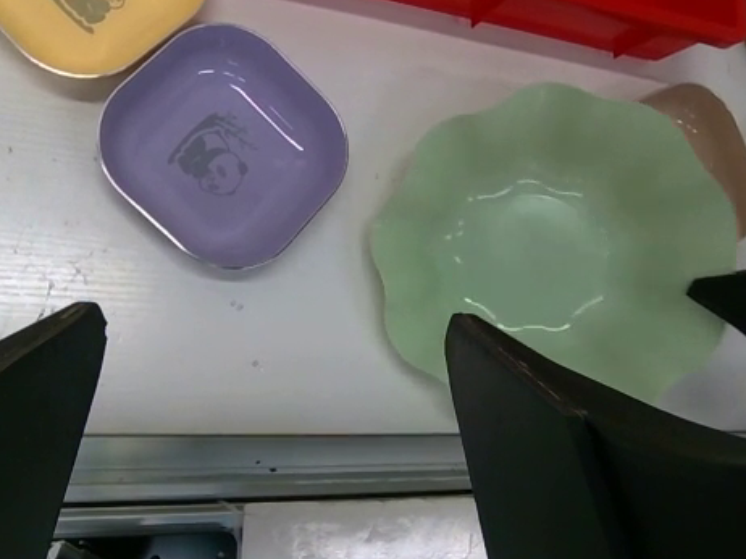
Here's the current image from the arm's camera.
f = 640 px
Is the lavender plate at (223, 146) found to the left or right of the dish at (561, 215) in this wrist-cam image?
A: right
B: left
B
Is the lavender plate at (223, 146) too wide to be grasped by fingers that can open only to 14 inches?
A: Yes
B: No
B
